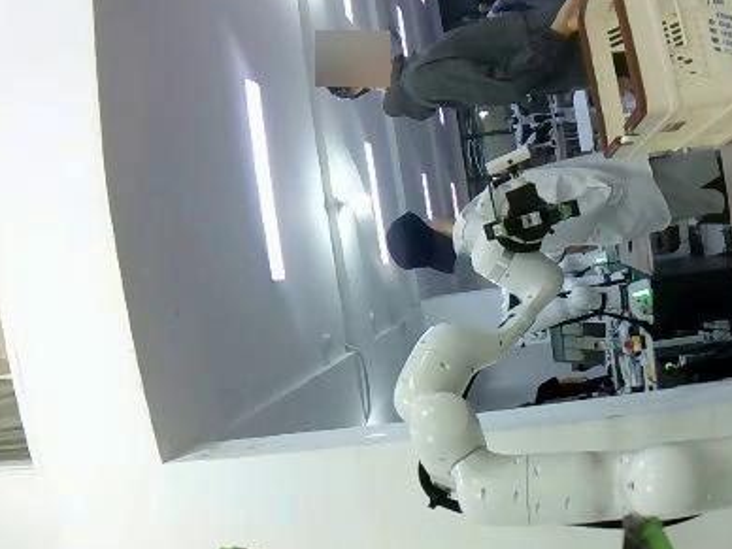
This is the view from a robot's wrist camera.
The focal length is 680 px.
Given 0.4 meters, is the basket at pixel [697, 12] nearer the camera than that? no
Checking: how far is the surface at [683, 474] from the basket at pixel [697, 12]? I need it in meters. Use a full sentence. In the real scene, the surface at [683, 474] and the basket at pixel [697, 12] are separated by 0.6 meters, point to point.
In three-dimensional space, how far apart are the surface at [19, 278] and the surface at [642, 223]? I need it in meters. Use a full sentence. The distance from the surface at [19, 278] to the surface at [642, 223] is 2.1 meters.
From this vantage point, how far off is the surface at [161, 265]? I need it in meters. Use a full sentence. The photo places the surface at [161, 265] at a depth of 2.4 meters.
